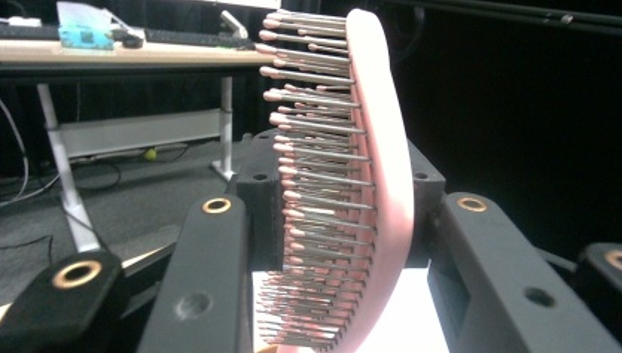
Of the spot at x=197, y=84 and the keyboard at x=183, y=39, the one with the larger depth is the spot at x=197, y=84.
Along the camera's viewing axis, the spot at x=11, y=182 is one hundred fifty-one centimetres out.
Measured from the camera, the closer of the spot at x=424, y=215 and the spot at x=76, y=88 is the spot at x=424, y=215.
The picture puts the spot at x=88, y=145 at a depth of one hundred forty centimetres.
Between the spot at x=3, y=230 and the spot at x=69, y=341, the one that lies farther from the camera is the spot at x=3, y=230.
